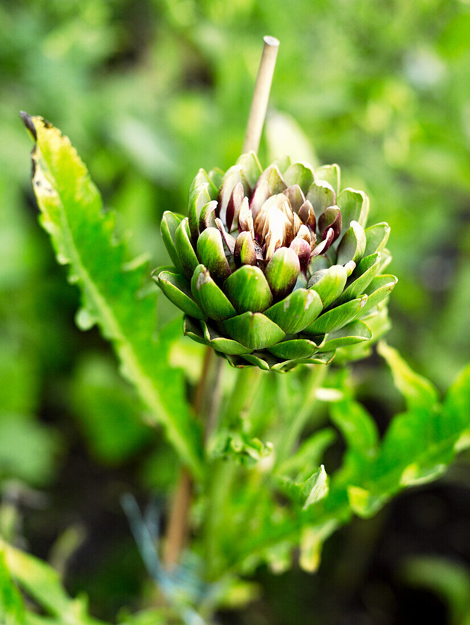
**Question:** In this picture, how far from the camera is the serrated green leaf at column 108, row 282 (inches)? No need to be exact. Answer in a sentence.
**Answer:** Its depth is about 14in.

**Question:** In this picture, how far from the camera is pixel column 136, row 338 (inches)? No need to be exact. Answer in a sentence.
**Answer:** Its depth is about 15in.

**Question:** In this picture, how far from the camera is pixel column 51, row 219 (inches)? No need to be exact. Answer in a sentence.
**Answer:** Its depth is about 13in.

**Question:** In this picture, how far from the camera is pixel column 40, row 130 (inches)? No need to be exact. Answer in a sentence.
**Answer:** Its depth is about 13in.

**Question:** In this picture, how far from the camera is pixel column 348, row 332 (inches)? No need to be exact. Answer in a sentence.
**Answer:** Its depth is about 12in.

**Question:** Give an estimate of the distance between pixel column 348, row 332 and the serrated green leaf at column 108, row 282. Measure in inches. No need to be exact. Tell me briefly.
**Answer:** 4in or so.

